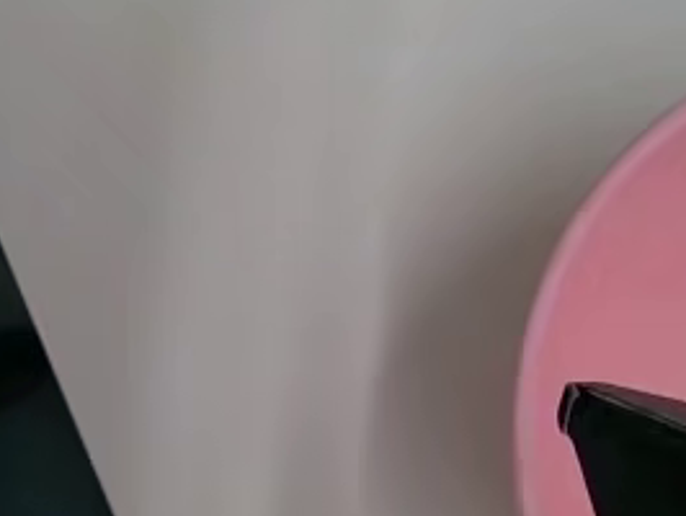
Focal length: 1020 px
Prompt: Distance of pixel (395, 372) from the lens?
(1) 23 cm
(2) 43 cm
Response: 1

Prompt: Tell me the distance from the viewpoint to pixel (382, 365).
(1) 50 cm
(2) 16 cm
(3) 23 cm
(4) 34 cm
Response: 3

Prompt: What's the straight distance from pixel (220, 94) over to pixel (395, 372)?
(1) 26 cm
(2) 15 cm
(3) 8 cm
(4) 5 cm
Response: 3

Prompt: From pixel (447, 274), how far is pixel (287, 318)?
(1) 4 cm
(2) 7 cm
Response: 1

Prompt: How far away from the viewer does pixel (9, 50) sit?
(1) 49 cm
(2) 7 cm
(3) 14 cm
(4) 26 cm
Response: 4

